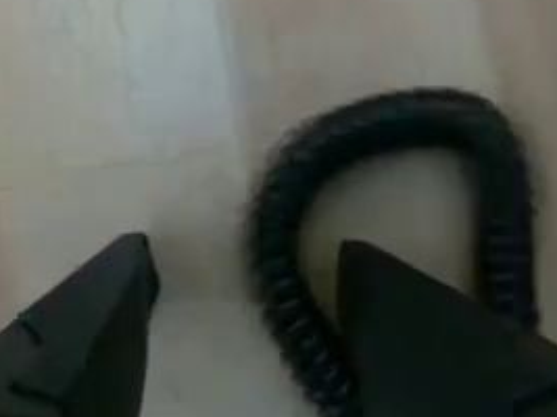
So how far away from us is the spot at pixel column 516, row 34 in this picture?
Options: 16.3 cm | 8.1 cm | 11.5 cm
11.5 cm
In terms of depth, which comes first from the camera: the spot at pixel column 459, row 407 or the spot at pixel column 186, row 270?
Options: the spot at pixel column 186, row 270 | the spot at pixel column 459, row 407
the spot at pixel column 459, row 407
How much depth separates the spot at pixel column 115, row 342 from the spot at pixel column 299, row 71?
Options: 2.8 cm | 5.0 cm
2.8 cm
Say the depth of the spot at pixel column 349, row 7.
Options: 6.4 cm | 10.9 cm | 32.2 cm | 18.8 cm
10.9 cm
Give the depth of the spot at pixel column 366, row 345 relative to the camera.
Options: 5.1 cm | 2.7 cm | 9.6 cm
9.6 cm
